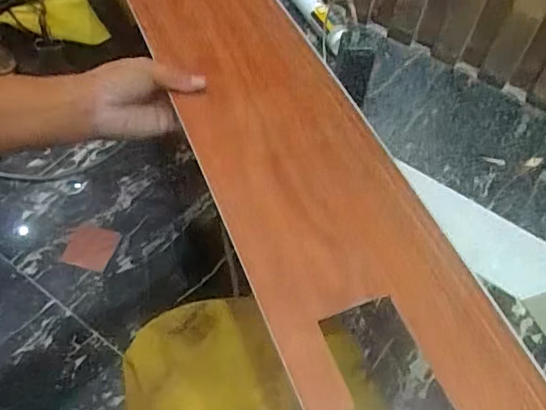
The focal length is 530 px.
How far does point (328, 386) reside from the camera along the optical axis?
38.3 centimetres

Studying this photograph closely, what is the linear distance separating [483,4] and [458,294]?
66.3 centimetres

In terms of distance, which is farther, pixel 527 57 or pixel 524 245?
pixel 527 57

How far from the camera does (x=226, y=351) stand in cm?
57.0

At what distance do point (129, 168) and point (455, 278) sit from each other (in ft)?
1.821

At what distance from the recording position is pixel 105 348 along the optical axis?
0.670m

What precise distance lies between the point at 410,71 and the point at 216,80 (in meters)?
0.545

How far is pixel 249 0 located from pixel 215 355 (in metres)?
0.441

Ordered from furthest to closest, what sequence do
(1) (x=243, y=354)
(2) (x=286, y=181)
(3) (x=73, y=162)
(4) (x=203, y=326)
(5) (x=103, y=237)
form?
1. (3) (x=73, y=162)
2. (5) (x=103, y=237)
3. (4) (x=203, y=326)
4. (1) (x=243, y=354)
5. (2) (x=286, y=181)

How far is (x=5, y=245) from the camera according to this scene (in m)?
0.746

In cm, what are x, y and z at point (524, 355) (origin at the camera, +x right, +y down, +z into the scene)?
(19.5, 11.6, 40.7)

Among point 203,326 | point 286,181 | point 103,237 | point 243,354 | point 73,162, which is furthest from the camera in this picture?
point 73,162

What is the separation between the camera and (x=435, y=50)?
98.2cm

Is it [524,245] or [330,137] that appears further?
[524,245]

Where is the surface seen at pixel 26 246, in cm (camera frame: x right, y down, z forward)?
(-35.1, 5.9, 74.6)

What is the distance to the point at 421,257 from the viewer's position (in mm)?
445

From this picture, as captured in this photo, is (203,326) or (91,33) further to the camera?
(91,33)

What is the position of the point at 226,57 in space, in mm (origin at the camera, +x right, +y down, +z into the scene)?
(-52, -164, 588)

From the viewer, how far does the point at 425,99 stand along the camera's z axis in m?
0.931

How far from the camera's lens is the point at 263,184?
18.77 inches

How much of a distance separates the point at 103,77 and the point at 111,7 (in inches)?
14.42

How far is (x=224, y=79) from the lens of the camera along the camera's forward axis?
0.554 m

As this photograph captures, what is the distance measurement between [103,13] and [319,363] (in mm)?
674
